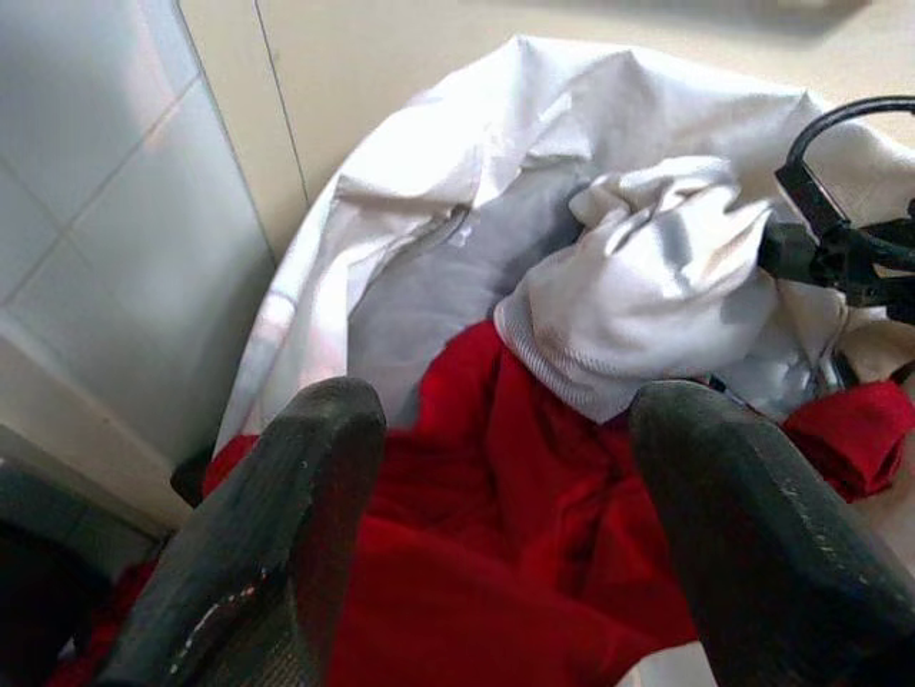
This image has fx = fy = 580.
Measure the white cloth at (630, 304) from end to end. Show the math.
Physical size ~ 14.7 cm
Endpoints: (547, 385), (738, 200)
Apparent size = sqrt((738 - 547)**2 + (385 - 200)**2) = 266 px
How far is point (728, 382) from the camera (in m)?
0.336
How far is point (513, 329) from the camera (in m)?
0.346
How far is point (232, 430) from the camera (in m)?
0.226
